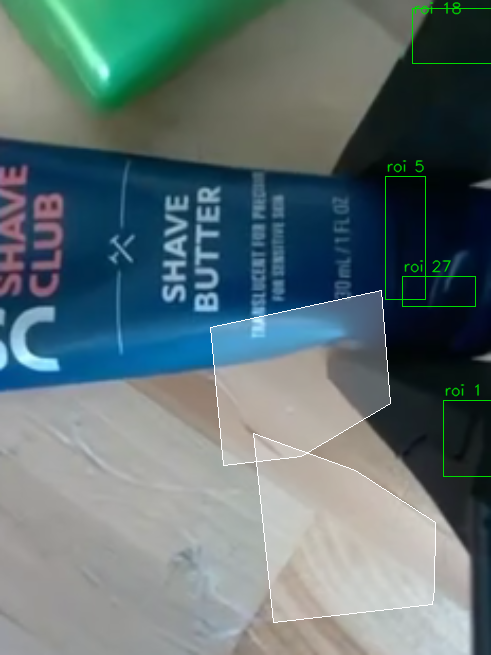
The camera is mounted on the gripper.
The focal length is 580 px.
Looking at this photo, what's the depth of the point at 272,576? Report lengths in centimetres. 10.2
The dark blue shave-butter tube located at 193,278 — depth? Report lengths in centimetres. 8.2
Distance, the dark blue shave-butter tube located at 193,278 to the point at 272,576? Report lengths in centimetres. 5.6
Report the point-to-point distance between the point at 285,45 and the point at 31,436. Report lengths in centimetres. 8.6
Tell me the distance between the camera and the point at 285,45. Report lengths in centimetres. 11.3
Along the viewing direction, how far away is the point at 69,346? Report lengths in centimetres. 8.0
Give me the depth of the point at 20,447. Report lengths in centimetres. 9.6
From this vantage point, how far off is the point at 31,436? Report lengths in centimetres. 9.6
